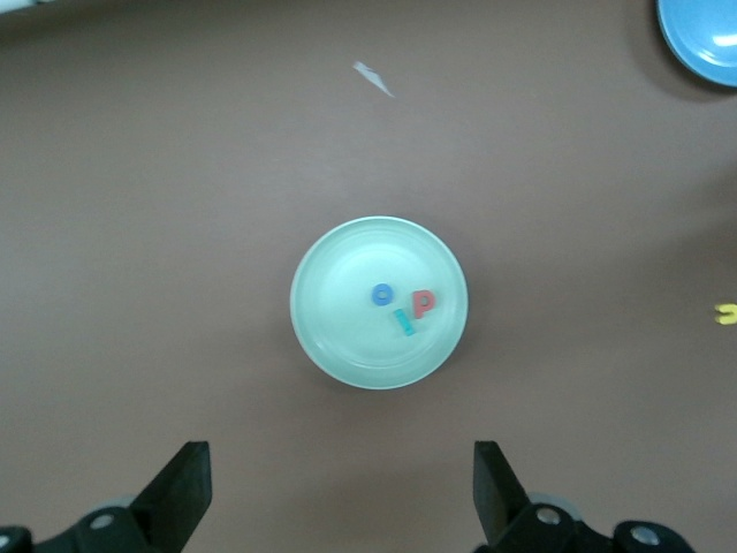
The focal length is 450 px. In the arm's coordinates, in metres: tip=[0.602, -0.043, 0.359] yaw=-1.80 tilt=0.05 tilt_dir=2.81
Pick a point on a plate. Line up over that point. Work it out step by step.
Plate: at (380, 294)
Where the gripper would land: (365, 291)
Error right in the image ≈ 0.018 m
Error up in the image ≈ -0.004 m
Image right, in the arm's axes = (cos(yaw), sin(yaw)) = (cos(-1.80), sin(-1.80)) = (-0.227, -0.974)
Image up, in the arm's axes = (-sin(yaw), cos(yaw)) = (0.974, -0.227)
Move = error right · image right + error up · image up = 0.018 · (-0.227, -0.974) + (-0.004) · (0.974, -0.227) = (-0.008, -0.017) m
Goal = tip + move = (0.602, -0.043) + (-0.008, -0.017) = (0.594, -0.060) m
Distance to move = √((-0.008)² + (-0.017)²) = 0.019 m
Lined up before moving (within 0.02 m)? 0.019 < 0.02, so yes
